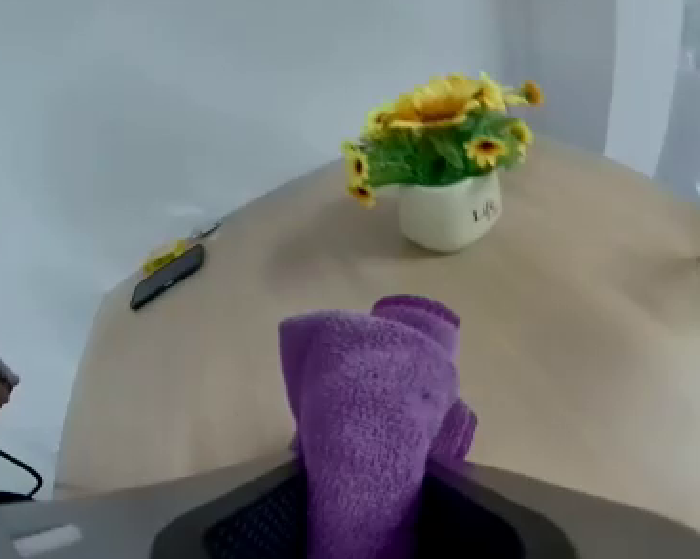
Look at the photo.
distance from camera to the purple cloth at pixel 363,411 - 8 cm
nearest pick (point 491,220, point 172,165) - point 491,220
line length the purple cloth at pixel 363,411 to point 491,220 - 31 cm
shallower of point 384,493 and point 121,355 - point 384,493
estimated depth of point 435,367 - 9 cm
